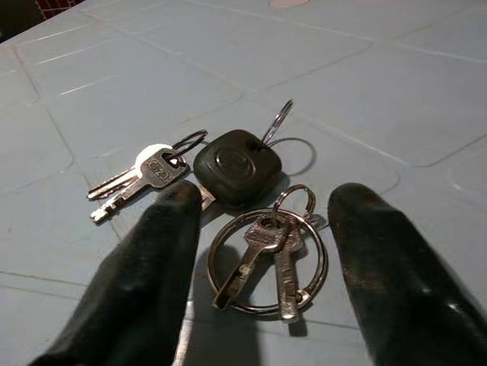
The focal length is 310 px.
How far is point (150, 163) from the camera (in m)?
0.147
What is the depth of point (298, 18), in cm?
29.1
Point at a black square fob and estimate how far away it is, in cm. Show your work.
Pixel: (237, 165)
Endpoints: (211, 142), (264, 193)
Span in the image = √((264 - 211)² + (193 - 142)²) = 74 px
True span ≈ 3.2 cm
Distance = focal length × true span / span in the image = 310 × 3.2 / 74 = 13.4 cm
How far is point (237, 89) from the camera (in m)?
0.206
